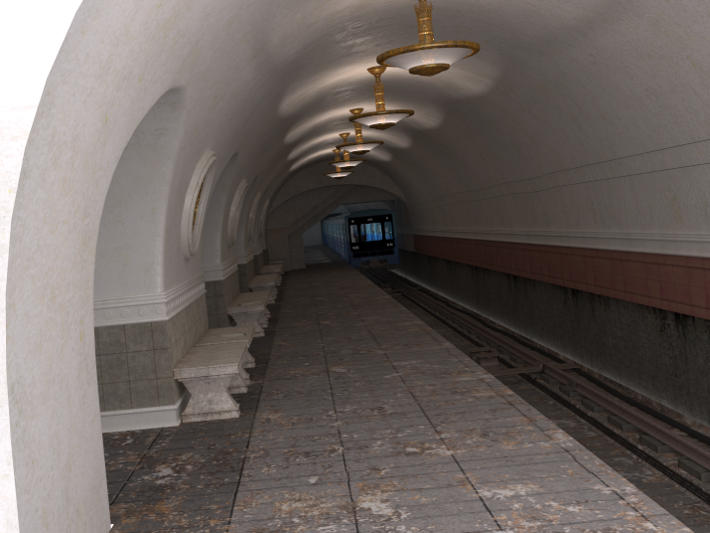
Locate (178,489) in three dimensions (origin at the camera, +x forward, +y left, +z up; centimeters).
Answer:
(606, 121, -153)

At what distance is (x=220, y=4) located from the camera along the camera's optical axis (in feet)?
19.4

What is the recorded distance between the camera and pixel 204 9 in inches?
223

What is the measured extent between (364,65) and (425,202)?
15.8 meters

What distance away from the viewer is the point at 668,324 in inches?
437

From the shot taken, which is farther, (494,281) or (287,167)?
(287,167)

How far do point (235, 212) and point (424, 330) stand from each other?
161 inches

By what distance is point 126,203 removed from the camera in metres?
7.85

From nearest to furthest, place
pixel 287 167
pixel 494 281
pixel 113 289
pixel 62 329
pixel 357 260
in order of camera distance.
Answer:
pixel 62 329 < pixel 113 289 < pixel 494 281 < pixel 287 167 < pixel 357 260

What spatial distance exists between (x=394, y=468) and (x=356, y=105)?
12400mm

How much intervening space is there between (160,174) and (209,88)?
88cm

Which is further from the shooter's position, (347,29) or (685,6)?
(347,29)

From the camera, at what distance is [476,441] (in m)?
6.71

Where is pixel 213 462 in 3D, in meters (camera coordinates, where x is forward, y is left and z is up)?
(6.69, 1.07, -1.48)

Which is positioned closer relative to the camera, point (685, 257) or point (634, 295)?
point (685, 257)

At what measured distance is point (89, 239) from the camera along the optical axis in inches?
202

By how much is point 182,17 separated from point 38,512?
299cm

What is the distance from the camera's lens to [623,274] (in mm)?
12165

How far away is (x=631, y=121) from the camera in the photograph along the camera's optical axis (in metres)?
10.3

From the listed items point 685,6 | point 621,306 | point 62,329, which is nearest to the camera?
point 62,329

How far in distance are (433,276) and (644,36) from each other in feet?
72.1

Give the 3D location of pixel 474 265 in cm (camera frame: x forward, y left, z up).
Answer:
(2243, -298, 5)

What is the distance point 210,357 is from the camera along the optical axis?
873cm
